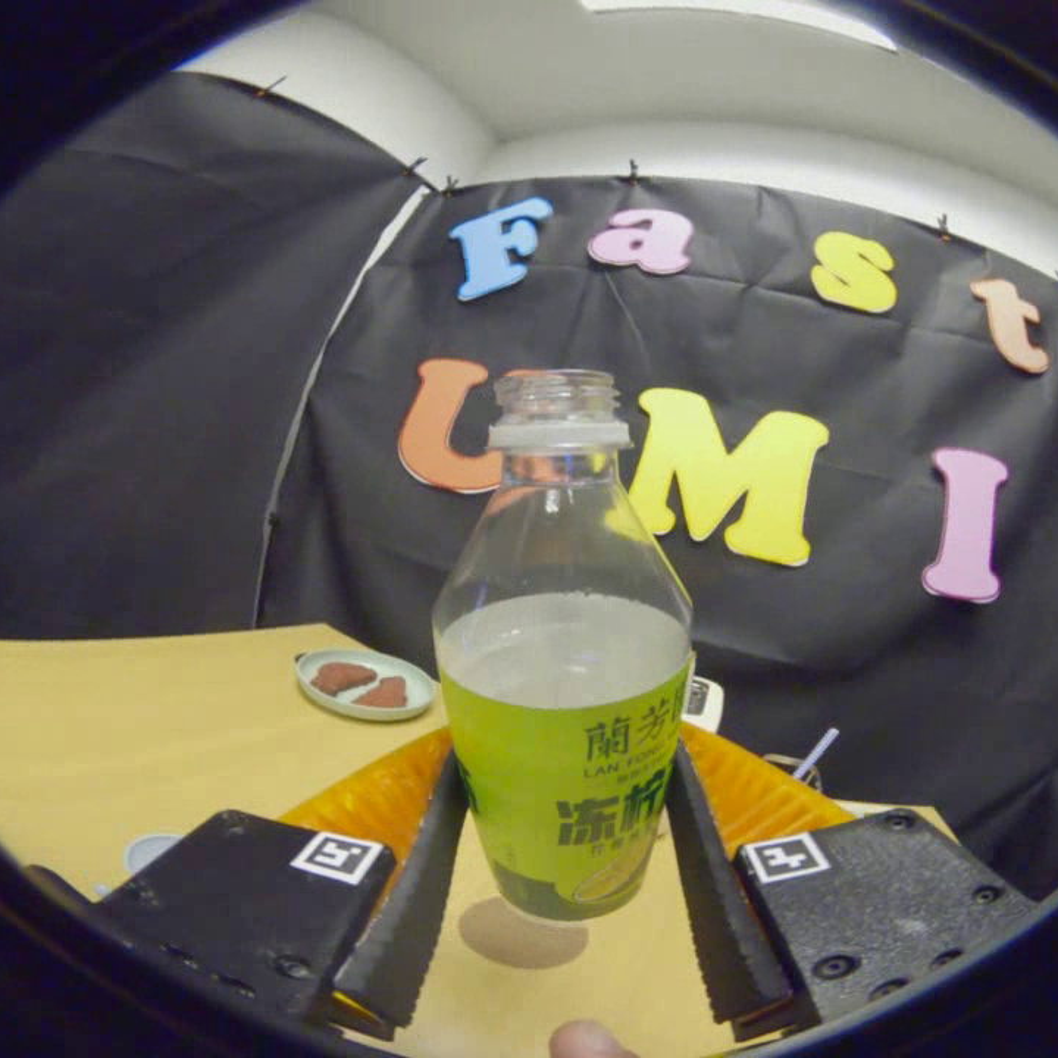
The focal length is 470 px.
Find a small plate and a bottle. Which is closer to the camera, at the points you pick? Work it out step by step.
Small plate: at (313, 659), depth ≈ 62.1 cm
Bottle: at (562, 607), depth ≈ 9.7 cm
Depths: 9.7 < 62.1
Closer to the camera: bottle
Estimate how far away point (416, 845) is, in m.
0.078
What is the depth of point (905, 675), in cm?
58.8
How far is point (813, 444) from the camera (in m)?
0.698
